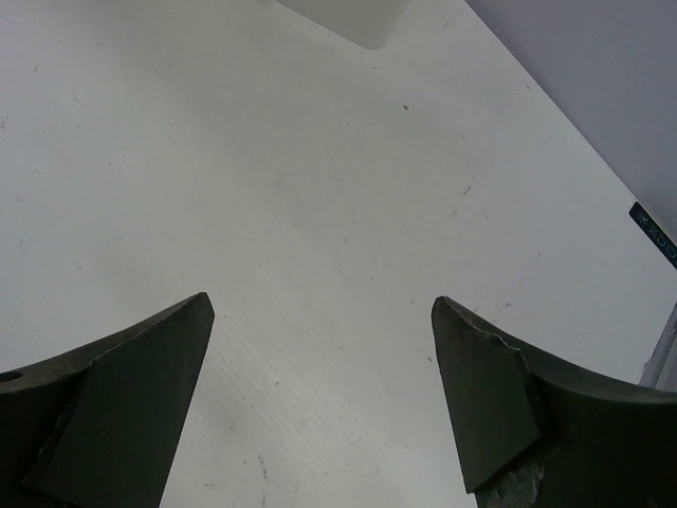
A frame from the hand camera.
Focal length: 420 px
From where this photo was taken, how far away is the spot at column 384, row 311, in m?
0.359 meters
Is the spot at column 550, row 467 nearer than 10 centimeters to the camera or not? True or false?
True
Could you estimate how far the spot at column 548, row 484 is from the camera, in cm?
7.2 centimeters
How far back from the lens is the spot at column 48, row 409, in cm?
6.6 centimeters
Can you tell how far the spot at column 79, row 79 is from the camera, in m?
0.332 meters
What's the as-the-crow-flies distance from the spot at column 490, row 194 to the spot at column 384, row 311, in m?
0.194 meters
